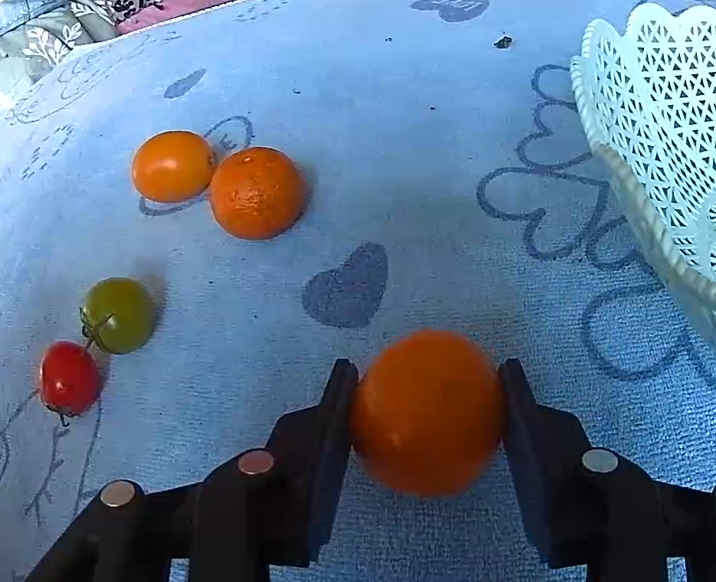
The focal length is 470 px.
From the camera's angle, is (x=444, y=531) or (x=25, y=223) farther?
(x=25, y=223)

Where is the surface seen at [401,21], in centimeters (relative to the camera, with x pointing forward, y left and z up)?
(30.8, -2.7, 19.9)

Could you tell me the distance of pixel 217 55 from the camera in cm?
34.1

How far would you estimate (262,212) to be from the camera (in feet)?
0.58

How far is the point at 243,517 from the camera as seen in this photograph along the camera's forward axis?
0.220ft

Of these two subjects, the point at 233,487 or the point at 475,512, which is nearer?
the point at 233,487

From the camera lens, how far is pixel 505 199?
0.18 meters

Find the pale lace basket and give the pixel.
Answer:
(696, 83)

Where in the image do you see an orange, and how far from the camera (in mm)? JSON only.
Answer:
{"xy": [426, 425], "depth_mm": 99}

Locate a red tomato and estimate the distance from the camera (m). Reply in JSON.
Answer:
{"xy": [70, 377], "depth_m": 0.149}

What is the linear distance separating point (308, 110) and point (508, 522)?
0.23m

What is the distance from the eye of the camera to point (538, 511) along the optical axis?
70 millimetres

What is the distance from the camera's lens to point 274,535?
0.07 m

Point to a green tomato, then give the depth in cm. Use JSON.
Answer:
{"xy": [117, 315], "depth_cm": 15.9}

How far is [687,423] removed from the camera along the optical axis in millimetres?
105

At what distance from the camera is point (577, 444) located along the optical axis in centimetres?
7.9

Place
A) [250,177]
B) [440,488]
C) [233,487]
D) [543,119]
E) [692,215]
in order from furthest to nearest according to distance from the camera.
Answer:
[543,119] → [250,177] → [692,215] → [440,488] → [233,487]

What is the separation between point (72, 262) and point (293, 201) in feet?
0.44

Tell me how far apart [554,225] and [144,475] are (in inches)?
6.73

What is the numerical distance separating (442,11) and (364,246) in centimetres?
23.8

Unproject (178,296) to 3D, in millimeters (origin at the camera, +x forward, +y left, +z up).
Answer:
(185, 75, -3)
